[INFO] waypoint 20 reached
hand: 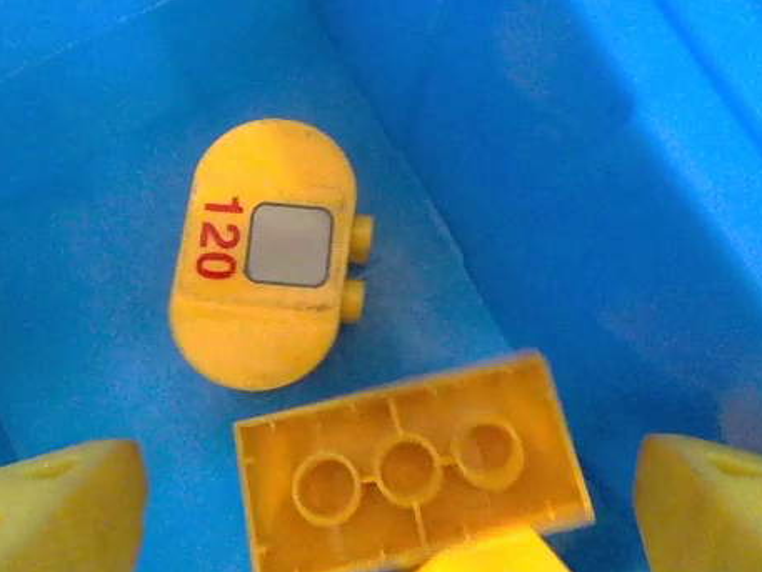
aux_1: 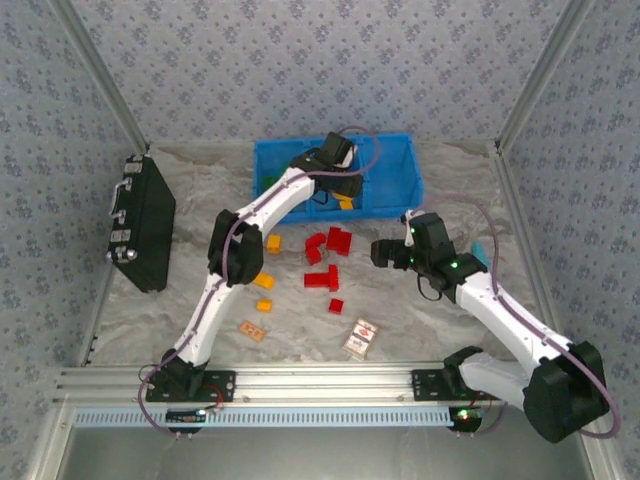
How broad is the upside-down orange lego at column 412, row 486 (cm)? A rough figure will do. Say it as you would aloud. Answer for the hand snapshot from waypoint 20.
Three centimetres
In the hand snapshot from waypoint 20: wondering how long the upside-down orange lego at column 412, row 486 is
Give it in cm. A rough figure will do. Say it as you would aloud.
Six centimetres
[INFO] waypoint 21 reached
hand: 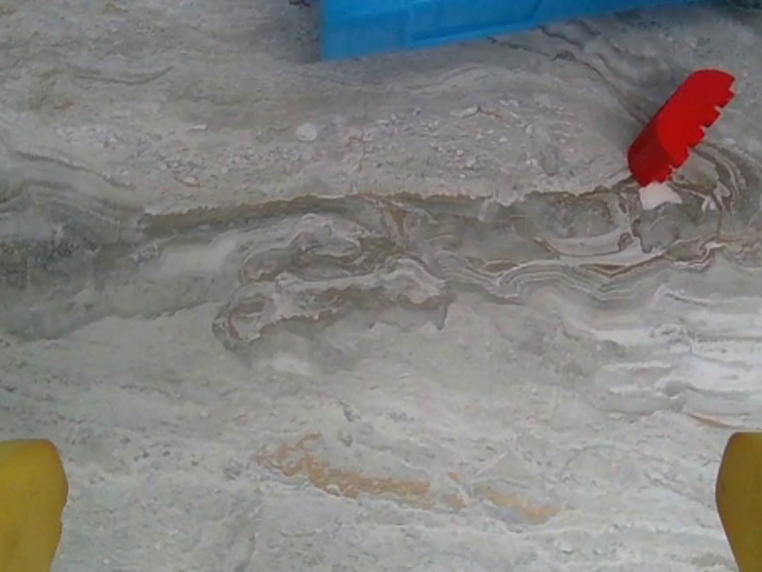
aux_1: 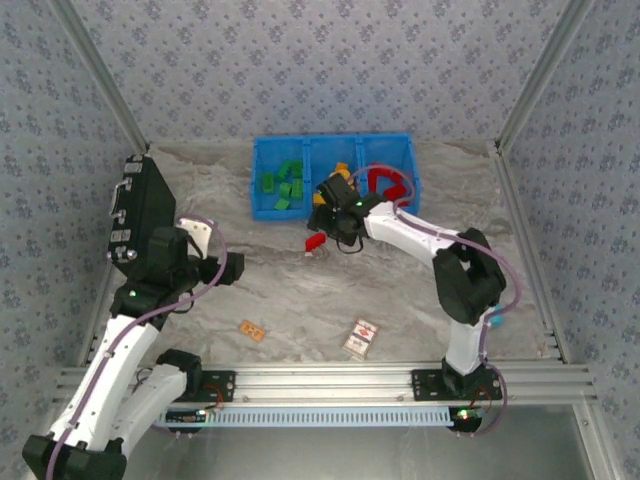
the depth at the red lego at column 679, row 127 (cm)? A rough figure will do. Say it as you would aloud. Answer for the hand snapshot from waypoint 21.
Thirty-one centimetres
